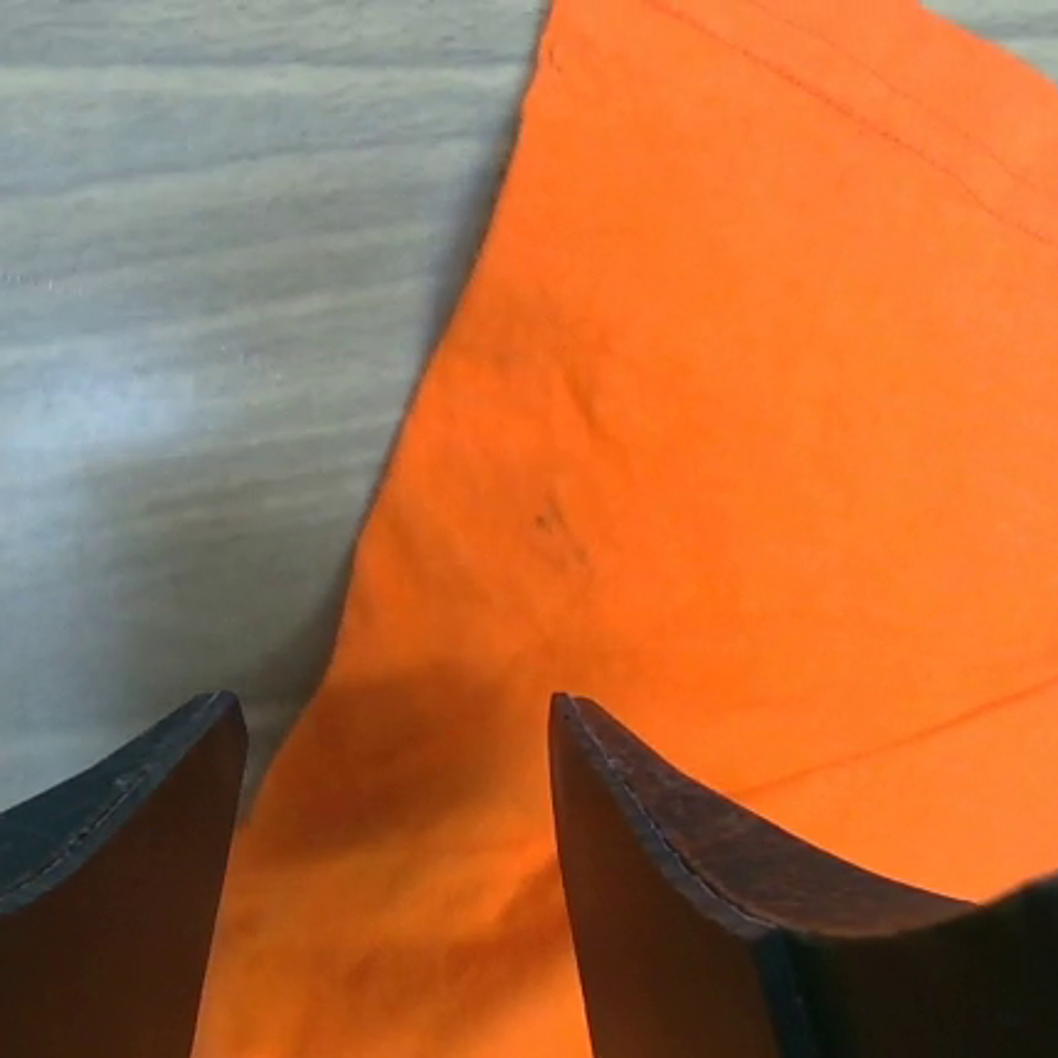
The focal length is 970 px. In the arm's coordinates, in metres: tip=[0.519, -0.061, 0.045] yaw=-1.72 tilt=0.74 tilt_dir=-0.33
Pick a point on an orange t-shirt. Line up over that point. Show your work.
Orange t-shirt: pixel (820, 445)
Spot straight below the gripper: (378, 679)
Offset right in the picture ~ 0.082 m
Offset up in the picture ~ 0.040 m
Picture right, in the arm's axes = (cos(yaw), sin(yaw)) = (cos(-1.72), sin(-1.72)) = (-0.149, -0.989)
Picture up, in the arm's axes = (-sin(yaw), cos(yaw)) = (0.989, -0.149)
Move = offset right * picture right + offset up * picture up = 0.082 * (-0.149, -0.989) + 0.040 * (0.989, -0.149) = (0.027, -0.087) m
Goal = tip + move = (0.519, -0.061) + (0.027, -0.087) = (0.546, -0.148) m
Distance to move = sqrt(0.027**2 + (-0.087)**2) = 0.091 m
Lined up before the move (within 0.02 m)? 0.091 >= 0.02, so no
